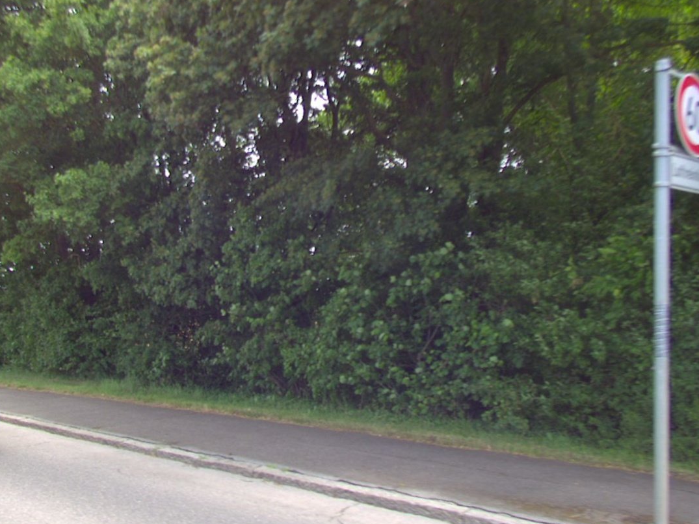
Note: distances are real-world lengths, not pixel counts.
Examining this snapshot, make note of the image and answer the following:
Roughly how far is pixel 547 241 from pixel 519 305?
2.92 feet

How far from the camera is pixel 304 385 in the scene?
1141cm

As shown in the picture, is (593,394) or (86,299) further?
(86,299)

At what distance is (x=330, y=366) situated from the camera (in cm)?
979

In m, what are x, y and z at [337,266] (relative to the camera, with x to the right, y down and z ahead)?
(-0.20, 0.06, 9.86)

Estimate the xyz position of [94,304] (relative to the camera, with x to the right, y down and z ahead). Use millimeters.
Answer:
(-6214, 995, 15118)

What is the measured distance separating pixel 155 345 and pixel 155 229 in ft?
15.1

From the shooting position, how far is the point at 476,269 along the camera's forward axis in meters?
8.60

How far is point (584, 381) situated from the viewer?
8.50 meters

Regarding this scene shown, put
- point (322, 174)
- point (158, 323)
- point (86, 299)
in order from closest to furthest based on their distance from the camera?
point (322, 174), point (158, 323), point (86, 299)

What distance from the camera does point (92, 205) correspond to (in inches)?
438

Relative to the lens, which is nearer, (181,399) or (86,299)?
(181,399)

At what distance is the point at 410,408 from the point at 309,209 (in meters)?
3.90

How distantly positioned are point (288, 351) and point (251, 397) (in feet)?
7.25

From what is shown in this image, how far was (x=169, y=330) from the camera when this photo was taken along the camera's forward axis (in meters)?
13.4

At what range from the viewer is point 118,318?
47.2ft

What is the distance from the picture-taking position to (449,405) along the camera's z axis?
29.7ft

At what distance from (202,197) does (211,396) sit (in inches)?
156

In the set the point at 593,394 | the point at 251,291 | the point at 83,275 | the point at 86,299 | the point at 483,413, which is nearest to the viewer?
the point at 593,394

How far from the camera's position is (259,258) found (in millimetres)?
10261

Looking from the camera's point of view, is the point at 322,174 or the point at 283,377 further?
the point at 283,377

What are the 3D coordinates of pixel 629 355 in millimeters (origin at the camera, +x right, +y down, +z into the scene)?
(3128, 1043, 7914)

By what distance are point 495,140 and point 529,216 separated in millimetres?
1800
